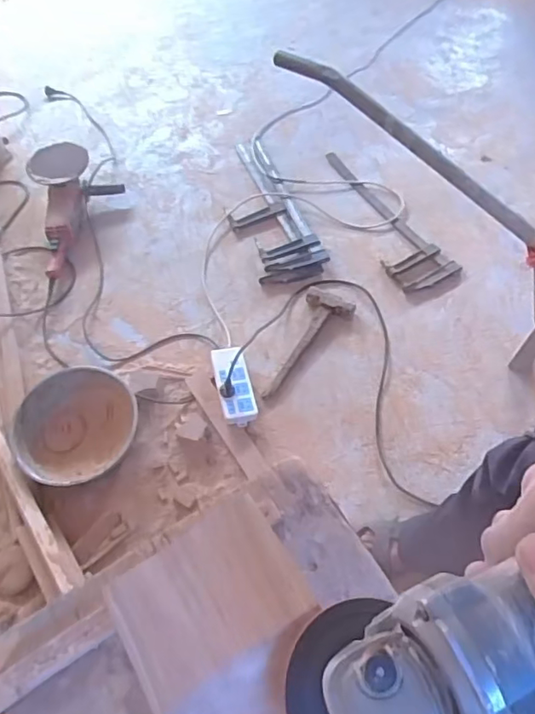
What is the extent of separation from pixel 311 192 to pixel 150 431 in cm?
85.1

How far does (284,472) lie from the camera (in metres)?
0.51

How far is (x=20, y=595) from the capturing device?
111.9 cm

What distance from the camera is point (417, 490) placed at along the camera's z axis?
3.861 ft

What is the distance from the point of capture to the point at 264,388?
1.32 metres

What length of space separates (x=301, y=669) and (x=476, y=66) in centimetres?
211.4

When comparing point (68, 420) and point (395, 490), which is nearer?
point (395, 490)

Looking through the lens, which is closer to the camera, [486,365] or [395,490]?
[395,490]

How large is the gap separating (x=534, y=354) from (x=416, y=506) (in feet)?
1.51

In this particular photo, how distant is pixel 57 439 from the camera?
4.211ft

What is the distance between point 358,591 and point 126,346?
1071mm

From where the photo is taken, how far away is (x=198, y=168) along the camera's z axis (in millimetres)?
1730

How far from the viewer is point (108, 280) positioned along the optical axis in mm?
1523

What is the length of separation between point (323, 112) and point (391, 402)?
1.07 metres

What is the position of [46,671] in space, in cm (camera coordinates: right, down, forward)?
(-16.8, 24.0, 42.8)

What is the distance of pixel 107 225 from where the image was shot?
163.3 centimetres

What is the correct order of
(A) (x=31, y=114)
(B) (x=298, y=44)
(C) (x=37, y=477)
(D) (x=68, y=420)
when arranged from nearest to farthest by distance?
1. (C) (x=37, y=477)
2. (D) (x=68, y=420)
3. (A) (x=31, y=114)
4. (B) (x=298, y=44)

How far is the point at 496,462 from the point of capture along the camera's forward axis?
777 mm

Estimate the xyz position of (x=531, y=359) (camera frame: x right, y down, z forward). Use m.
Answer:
(0.622, 0.005, 1.291)

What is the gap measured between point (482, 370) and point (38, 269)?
1222mm

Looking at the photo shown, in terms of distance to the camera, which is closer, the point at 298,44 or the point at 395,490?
the point at 395,490

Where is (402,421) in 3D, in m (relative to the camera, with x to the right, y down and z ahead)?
(0.316, 0.150, 1.289)

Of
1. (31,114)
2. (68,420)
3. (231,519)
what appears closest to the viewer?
(231,519)
